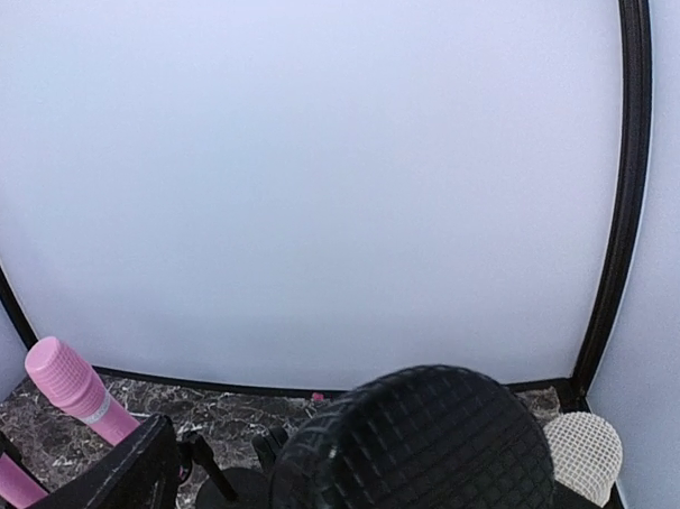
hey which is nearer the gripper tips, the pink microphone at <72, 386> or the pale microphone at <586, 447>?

pale microphone

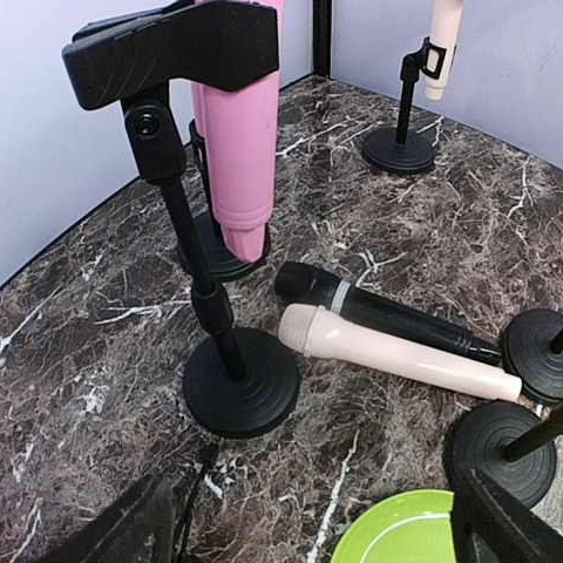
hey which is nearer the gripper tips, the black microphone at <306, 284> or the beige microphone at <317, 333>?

beige microphone

